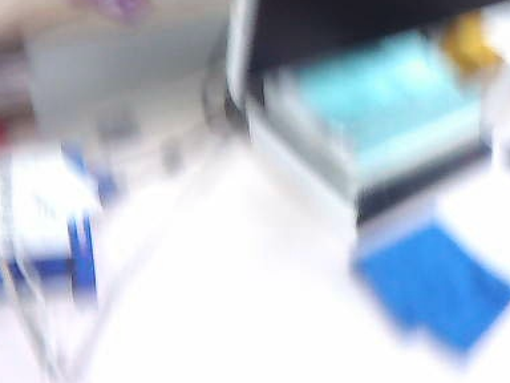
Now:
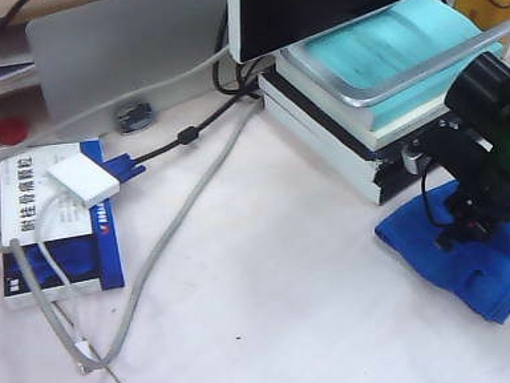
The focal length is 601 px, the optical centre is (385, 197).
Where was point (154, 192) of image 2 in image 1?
[132, 203]
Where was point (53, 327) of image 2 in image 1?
[23, 329]
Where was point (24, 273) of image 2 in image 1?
[0, 271]
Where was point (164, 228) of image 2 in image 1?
[139, 240]
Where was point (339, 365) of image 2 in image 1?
out of view
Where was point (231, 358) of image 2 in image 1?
[197, 373]
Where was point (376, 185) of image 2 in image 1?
[351, 216]
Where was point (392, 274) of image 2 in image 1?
[360, 303]
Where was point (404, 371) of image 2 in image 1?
out of view
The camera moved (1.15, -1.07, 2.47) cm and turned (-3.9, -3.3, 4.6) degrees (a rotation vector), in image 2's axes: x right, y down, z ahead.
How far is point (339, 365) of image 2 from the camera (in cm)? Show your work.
Match in image 1: out of view, so can't triangulate
Depth by eye ≈ 56.3 cm
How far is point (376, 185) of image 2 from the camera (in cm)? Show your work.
Match in image 1: (351, 216)
Lens distortion: small
Without the rotation = (351, 216) rotated by (3.9, 3.3, -4.6) degrees = (386, 176)
Disparity in x = 386 - 376 = 10 px
Pixels from centre = 386 - 385 = 1 px
Depth = (focal length * move right - pixels from centre * move ahead) / disparity = (601 * 1.15 - 1 * 2.47) / 10 = (691.15 - 2.47) / 10 = 688.68 / 10 = 68.9 cm
